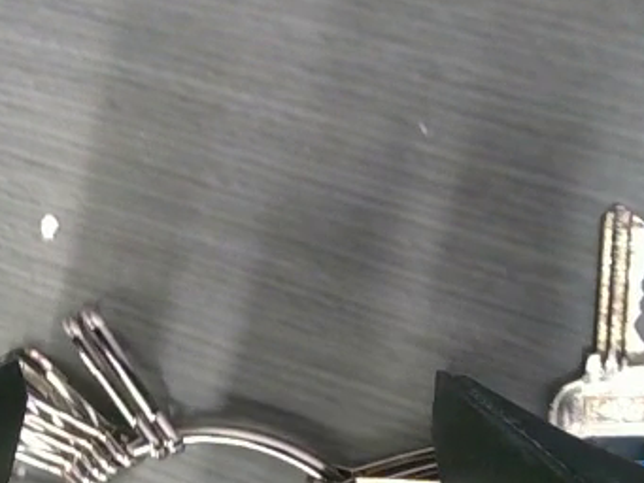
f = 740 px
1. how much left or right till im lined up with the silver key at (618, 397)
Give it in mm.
right 77 mm
